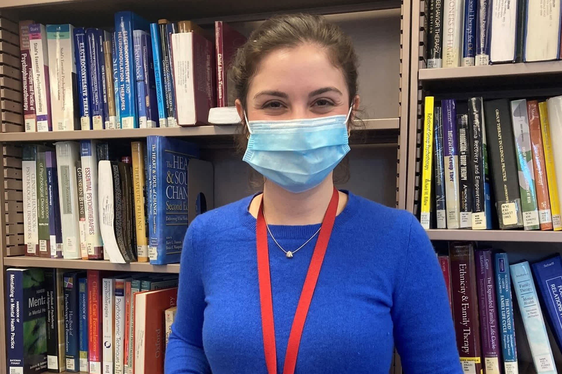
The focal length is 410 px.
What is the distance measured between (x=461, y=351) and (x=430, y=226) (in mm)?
324

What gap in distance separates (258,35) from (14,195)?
97 cm

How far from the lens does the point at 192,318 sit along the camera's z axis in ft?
3.12

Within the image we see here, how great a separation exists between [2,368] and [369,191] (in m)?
1.29

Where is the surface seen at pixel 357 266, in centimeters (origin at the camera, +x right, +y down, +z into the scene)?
(15, 16, 81)

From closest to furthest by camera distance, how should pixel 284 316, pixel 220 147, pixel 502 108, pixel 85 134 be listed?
1. pixel 284 316
2. pixel 502 108
3. pixel 85 134
4. pixel 220 147

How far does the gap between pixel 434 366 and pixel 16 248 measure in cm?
127

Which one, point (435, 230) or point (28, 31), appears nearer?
point (435, 230)

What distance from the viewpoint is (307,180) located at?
0.82 m

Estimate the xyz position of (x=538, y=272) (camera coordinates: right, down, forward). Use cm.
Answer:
(64, 21, 104)

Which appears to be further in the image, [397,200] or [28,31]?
[28,31]

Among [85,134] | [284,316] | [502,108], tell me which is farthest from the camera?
[85,134]

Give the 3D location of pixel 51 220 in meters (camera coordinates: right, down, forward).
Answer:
(-0.72, 0.10, 1.29)

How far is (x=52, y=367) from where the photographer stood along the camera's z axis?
52.7 inches

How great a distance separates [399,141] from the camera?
3.30 feet

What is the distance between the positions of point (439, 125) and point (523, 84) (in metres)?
0.32

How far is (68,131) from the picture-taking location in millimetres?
1230

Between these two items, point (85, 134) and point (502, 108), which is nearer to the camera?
point (502, 108)

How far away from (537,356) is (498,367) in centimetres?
10

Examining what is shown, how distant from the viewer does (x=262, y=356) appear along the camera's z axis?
2.54 ft

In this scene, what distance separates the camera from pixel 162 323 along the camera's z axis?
1214mm

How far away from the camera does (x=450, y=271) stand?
41.6 inches

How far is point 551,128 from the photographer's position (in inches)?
38.5
